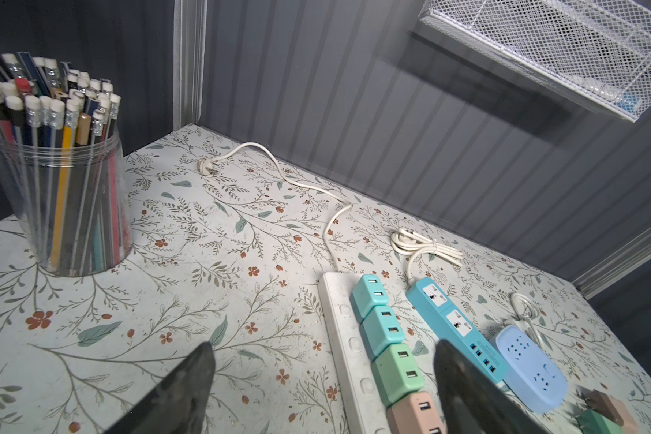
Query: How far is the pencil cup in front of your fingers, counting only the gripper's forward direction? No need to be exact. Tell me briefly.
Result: Approximately 144 millimetres.
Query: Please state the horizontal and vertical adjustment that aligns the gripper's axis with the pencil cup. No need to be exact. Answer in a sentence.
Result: I'd say 225 millimetres to the left and 12 millimetres up.
